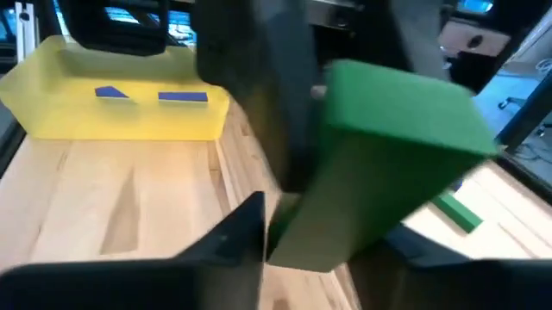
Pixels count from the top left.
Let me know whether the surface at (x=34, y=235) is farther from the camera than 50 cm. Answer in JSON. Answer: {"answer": false}
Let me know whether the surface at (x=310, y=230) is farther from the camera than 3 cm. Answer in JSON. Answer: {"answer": true}
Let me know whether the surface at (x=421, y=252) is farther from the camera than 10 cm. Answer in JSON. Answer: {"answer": false}
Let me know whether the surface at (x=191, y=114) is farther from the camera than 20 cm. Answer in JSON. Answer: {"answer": true}
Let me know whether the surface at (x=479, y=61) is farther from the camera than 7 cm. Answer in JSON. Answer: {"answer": true}
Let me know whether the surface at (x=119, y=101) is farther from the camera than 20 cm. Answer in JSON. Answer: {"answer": true}
